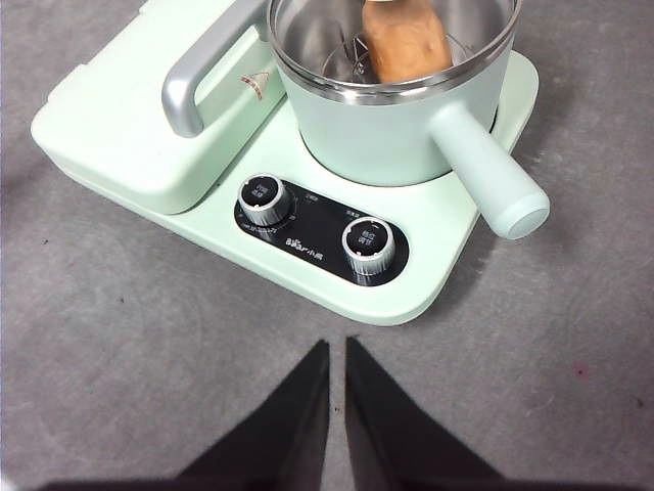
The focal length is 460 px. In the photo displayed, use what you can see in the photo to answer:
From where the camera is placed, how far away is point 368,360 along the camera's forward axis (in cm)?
10.7

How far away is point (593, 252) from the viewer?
0.334 metres

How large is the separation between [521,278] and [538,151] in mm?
118

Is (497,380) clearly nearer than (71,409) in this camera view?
Yes

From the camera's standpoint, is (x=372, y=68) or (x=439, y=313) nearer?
(x=372, y=68)

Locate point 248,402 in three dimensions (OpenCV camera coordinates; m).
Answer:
(-0.060, 0.110, 0.322)

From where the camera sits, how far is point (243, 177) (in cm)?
34.8

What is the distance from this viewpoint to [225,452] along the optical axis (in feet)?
0.238

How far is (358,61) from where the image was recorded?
12.99 inches

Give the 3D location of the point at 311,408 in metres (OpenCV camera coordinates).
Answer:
(-0.004, 0.030, 0.085)

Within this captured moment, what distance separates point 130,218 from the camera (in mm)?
419

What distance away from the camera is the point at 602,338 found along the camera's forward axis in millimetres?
305

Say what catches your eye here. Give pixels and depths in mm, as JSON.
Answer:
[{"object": "small triangular sticker", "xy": [250, 84], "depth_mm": 350}, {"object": "potato", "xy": [408, 42], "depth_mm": 283}]

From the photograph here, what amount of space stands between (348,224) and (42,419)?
0.267m

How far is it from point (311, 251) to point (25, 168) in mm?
352

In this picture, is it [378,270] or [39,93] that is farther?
[39,93]

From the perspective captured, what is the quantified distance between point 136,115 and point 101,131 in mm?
29

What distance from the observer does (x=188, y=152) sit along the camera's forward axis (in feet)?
1.070
